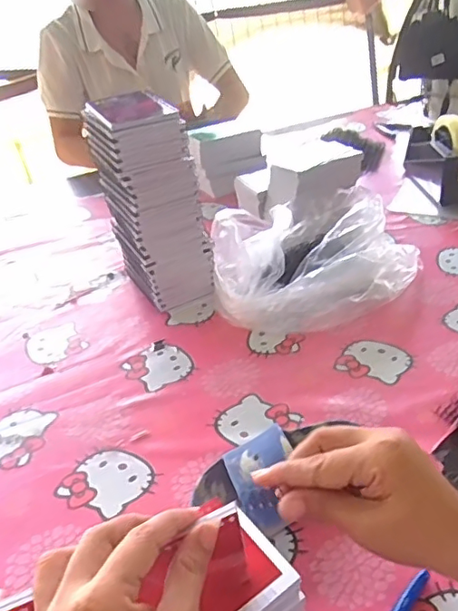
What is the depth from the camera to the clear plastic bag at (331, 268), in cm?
77.5
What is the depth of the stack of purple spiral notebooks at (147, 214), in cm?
72.9
